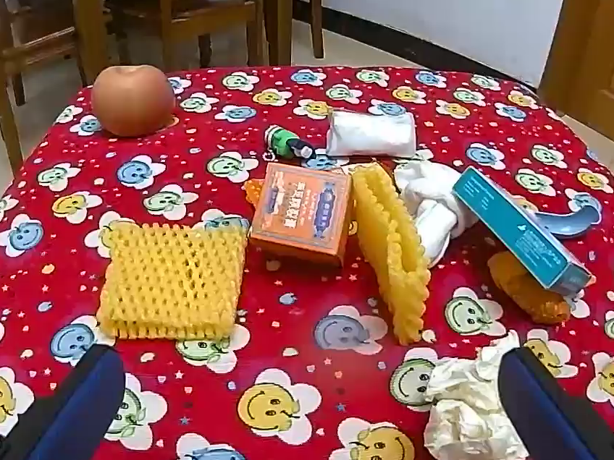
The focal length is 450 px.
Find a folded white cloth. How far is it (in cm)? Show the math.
Location: (369, 134)
Edge pixels: (327, 133), (416, 135)
Size in pixels = √((416 - 327)² + (135 - 133)²) = 89 px
Actual size ≈ 7.0 cm
Distance = focal length · actual size / size in pixels = 450 · 7.0 / 89 = 35.4 cm
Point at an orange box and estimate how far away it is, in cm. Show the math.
Location: (303, 213)
Edge pixels: (256, 207), (347, 217)
Size in pixels = √((347 - 256)² + (217 - 207)²) = 92 px
Actual size ≈ 4.8 cm
Distance = focal length · actual size / size in pixels = 450 · 4.8 / 92 = 23.5 cm
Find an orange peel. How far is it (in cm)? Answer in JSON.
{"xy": [531, 293], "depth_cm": 22.5}
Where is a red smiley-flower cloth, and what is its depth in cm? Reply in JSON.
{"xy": [292, 437], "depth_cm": 18.3}
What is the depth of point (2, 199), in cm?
29.4
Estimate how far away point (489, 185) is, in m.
0.24
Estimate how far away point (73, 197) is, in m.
0.30
